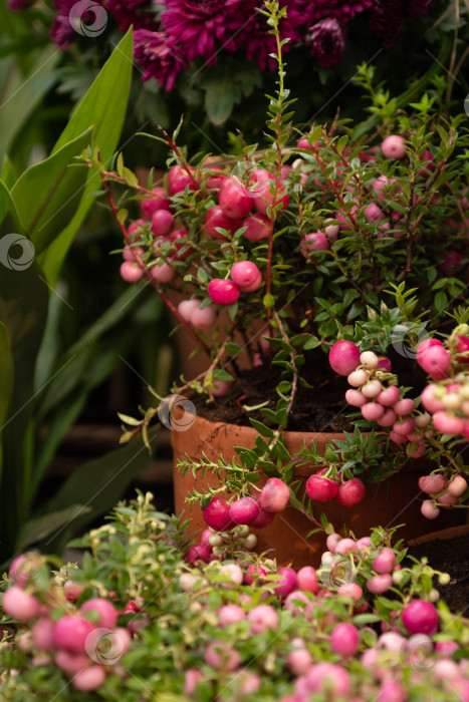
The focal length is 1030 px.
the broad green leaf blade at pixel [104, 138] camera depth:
56.7 centimeters.
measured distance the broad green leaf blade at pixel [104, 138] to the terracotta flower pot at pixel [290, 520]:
23.4 centimeters.
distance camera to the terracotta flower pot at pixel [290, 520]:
49.2 centimeters.
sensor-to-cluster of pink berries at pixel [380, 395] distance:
43.4 centimeters.
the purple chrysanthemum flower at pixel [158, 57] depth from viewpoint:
54.6 centimeters.
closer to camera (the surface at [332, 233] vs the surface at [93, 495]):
The surface at [332, 233].
